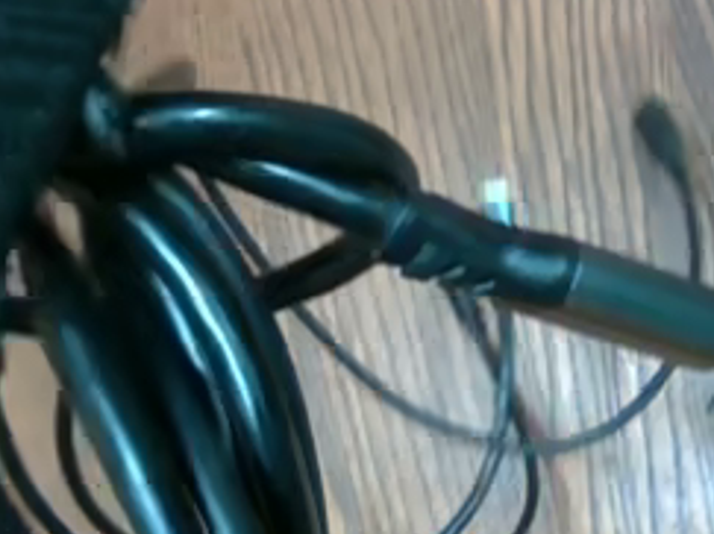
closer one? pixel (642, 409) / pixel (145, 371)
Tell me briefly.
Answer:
It's pixel (145, 371).
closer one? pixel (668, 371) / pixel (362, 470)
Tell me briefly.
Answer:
It's pixel (668, 371).
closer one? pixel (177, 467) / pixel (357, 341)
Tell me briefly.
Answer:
It's pixel (177, 467).
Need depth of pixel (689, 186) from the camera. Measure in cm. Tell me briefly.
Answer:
About 36.7 cm from the camera.
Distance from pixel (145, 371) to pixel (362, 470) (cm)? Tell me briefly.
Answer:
~33.2 cm
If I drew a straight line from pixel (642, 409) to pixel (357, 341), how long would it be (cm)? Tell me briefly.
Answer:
That's roughly 12.5 cm.
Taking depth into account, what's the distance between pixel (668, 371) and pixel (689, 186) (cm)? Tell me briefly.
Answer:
Just about 6.9 cm.
